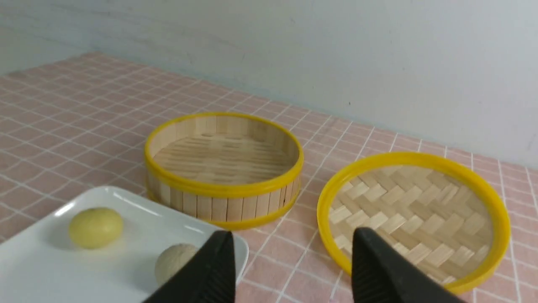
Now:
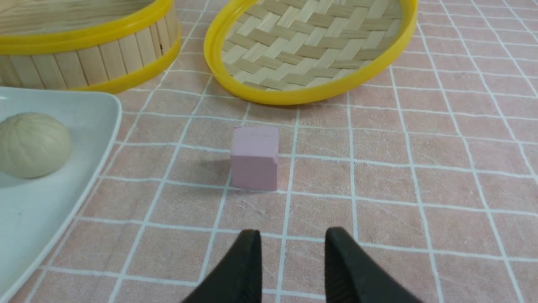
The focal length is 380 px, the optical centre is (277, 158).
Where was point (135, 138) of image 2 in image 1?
[249, 276]
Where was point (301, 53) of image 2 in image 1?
[395, 235]
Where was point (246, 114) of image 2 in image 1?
[338, 279]
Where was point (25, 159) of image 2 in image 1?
hidden
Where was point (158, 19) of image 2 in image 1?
[288, 183]
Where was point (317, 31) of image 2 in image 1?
[415, 219]
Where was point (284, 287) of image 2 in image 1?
out of view
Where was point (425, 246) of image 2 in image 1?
out of view
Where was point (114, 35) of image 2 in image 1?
[256, 192]
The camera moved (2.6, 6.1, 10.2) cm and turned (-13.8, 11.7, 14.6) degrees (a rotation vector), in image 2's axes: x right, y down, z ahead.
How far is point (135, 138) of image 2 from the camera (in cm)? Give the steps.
Same point in image 1: (249, 276)
Lens distortion: small
With the camera's turn undone = (249, 276) rotated by (13.8, -11.7, -14.6) degrees = (192, 196)
Parallax in y = 196 - 138 = 58 px
Pixels from centre = 196 - 158 = 38 px
Depth = (focal length * move down - pixels from centre * move ahead) / parallax = (380 * 6.1 - 38 * 10.2) / 58 = (2318 - 387.6) / 58 = 1930.4 / 58 = 33.3 cm
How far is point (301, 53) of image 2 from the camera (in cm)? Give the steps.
Same point in image 1: (395, 235)
Lens distortion: small
With the camera's turn undone = (395, 235) rotated by (13.8, -11.7, -14.6) degrees = (317, 121)
Parallax in y = 121 - 53 = 68 px
Pixels from centre = 121 - 158 = -37 px
Depth = (focal length * move down - pixels from centre * move ahead) / parallax = (380 * 6.1 - (-37) * 10.2) / 68 = (2318 - (-377.4)) / 68 = 2695.4 / 68 = 39.6 cm
